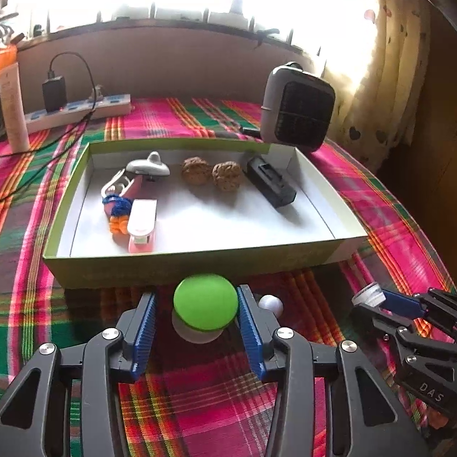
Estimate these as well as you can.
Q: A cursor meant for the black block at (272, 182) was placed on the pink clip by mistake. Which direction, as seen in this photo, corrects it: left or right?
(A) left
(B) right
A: B
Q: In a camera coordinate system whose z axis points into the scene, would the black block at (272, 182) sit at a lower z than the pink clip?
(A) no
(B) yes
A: A
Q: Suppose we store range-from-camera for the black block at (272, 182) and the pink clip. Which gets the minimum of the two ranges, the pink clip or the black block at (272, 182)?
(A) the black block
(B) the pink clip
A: B
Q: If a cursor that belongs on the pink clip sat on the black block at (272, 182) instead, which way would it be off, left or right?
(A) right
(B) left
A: A
